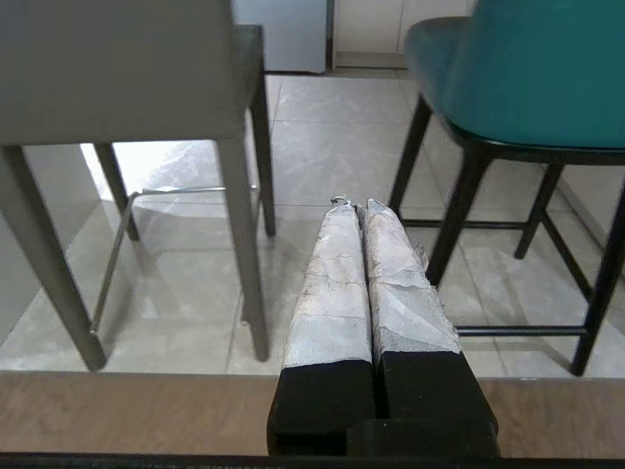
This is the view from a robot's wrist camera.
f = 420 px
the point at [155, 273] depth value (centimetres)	112.0
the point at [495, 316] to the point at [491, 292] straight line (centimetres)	8.0
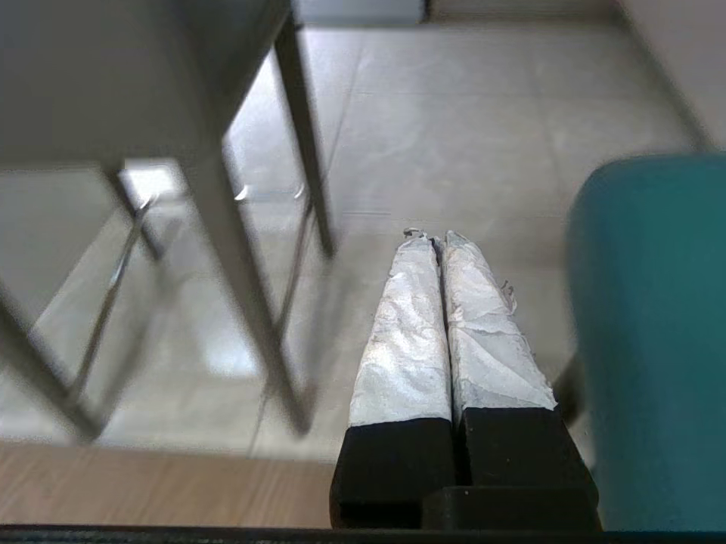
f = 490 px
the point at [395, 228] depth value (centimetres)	116.8
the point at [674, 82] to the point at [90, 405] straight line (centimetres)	165.8
